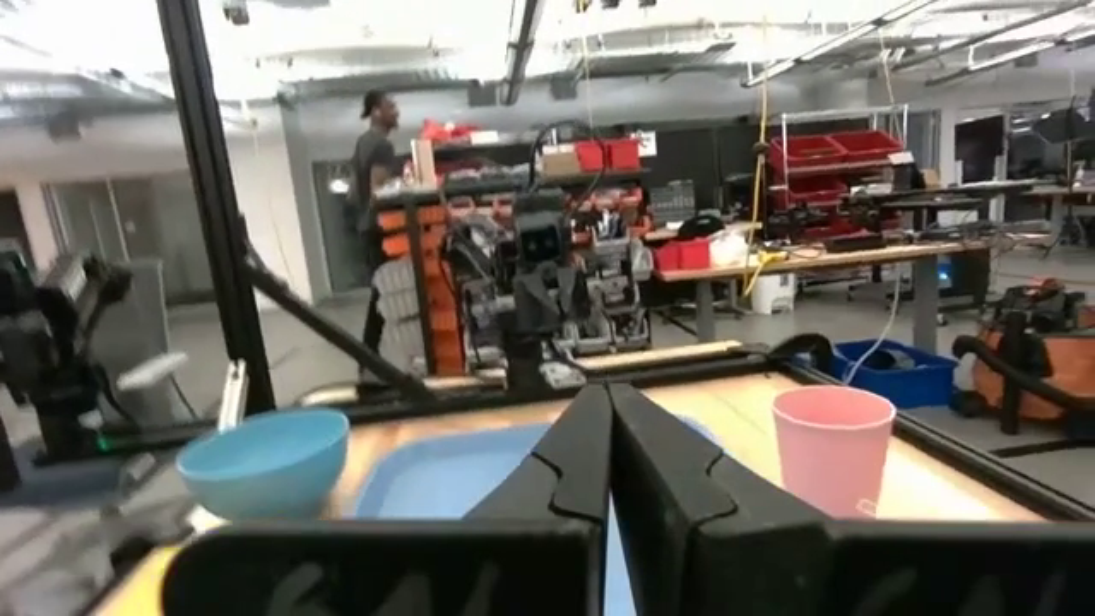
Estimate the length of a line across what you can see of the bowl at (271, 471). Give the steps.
Real span ~ 14.3 cm
Opposite edges: (178, 467), (344, 462)
Apparent span = sqrt((344 - 178)**2 + (467 - 462)**2) = 166 px
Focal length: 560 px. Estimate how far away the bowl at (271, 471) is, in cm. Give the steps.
Distance from the camera = focal length * real span / apparent span = 560 * 14.3 / 166 = 48.2 cm
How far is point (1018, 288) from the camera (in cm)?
221.9
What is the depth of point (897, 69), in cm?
483.0
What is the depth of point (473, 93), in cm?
494.2
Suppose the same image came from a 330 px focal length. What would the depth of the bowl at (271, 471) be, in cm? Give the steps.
Distance from the camera = focal length * real span / apparent span = 330 * 14.3 / 166 = 28.4 cm
